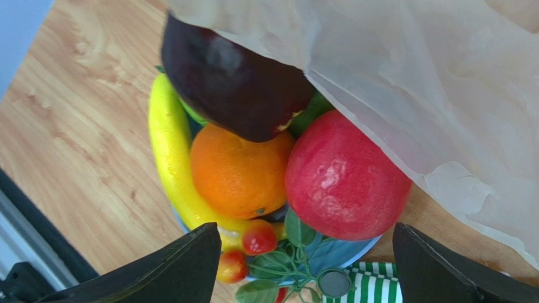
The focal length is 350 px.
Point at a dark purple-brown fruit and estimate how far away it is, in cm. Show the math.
Position in the image: (233, 77)
Edge pixels: (161, 54), (292, 113)
Apparent span = sqrt((292 - 161)**2 + (113 - 54)**2) = 144 px
True span ~ 7.3 cm
Distance from the camera = focal length * true span / apparent span = 350 * 7.3 / 144 = 17.7 cm
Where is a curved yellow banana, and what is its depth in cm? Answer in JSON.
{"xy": [168, 154], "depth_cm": 25.7}
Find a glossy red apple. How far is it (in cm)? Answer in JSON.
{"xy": [343, 187], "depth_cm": 18.8}
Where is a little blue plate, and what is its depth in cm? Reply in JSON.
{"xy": [335, 253], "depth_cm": 24.7}
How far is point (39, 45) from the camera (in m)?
0.380
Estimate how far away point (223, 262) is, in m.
0.249
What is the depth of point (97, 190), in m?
0.347
